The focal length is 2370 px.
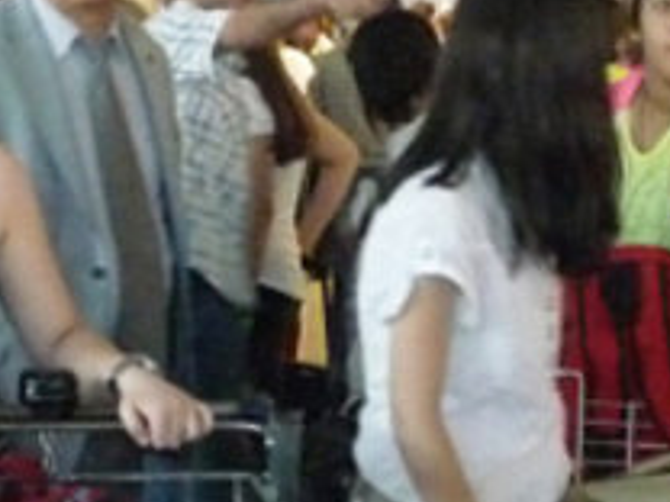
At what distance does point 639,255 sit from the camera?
4182 millimetres

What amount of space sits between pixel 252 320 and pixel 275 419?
3.32 m

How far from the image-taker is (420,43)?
21.1 feet

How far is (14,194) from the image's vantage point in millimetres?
3039

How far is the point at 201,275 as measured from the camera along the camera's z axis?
17.2 feet

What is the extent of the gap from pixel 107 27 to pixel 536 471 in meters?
1.32

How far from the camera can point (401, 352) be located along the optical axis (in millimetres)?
2783

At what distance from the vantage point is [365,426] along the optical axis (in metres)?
2.95

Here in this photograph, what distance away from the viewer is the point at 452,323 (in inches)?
111

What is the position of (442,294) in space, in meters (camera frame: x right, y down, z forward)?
(0.13, 0.05, 2.79)

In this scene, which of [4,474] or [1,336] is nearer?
[4,474]

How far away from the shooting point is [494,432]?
2.88 metres

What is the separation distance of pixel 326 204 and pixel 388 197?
351 cm

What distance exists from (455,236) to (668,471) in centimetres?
153

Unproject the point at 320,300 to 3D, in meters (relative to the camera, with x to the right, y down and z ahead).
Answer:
(-0.05, 0.17, 7.93)

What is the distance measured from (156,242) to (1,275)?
910mm

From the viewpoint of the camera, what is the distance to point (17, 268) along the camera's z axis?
3.02 m

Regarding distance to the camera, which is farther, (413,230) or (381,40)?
(381,40)

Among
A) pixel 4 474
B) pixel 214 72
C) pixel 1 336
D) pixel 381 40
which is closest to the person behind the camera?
pixel 4 474

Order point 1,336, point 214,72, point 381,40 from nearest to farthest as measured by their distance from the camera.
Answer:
point 1,336 → point 214,72 → point 381,40

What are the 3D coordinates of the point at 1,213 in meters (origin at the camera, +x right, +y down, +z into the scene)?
(-0.42, -0.05, 3.01)

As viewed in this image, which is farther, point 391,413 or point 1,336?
point 1,336

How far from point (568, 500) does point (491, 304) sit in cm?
30
